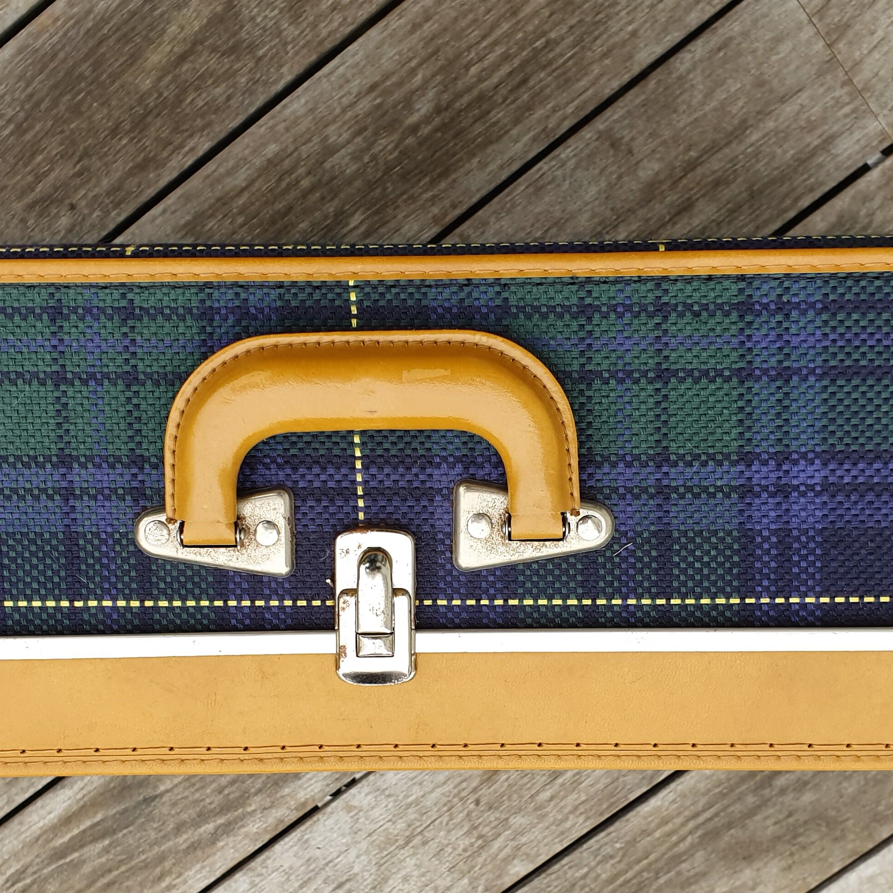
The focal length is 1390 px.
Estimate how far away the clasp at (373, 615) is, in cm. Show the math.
Opposite edges: (374, 528), (373, 684)
Physical span ≈ 4.7 cm
Span in the image = √((374 − 373)² + (684 − 528)²) = 156 px
Depth = focal length × physical span ÷ span in the image = 1390 × 4.7 ÷ 156 = 41.9 cm
